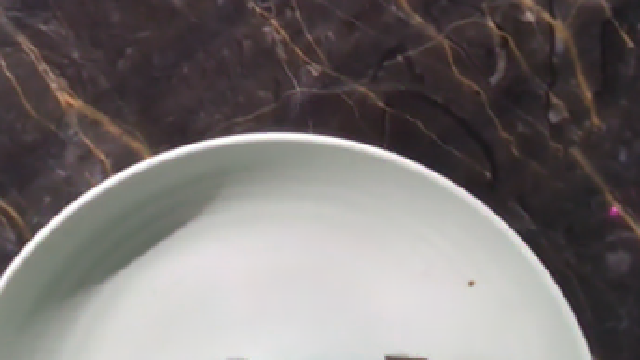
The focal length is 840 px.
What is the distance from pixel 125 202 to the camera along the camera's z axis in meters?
0.26

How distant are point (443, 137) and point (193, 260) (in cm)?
9.2

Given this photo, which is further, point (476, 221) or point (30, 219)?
point (30, 219)

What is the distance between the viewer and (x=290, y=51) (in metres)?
0.28

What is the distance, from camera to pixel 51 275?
26.3 centimetres

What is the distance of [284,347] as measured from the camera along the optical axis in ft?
0.92

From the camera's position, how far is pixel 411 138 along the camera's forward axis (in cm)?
27.9

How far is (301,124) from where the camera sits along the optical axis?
278 millimetres

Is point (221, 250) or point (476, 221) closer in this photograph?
point (476, 221)

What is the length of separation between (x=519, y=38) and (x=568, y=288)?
0.279 ft

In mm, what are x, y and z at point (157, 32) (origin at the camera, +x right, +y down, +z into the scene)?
(-53, -48, 276)

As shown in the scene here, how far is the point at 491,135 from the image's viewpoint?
27.9 cm

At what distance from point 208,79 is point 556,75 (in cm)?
11.6

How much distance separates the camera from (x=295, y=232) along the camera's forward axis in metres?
0.28

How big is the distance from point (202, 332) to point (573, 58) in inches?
6.00

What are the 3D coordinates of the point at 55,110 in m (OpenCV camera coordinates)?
(-0.087, -0.023, 0.277)

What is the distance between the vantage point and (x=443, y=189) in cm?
25.1

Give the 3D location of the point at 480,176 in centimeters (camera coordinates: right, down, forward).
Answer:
(5.4, -0.1, 28.0)

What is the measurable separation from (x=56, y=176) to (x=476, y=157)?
0.455 ft

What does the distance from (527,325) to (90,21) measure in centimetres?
17.1
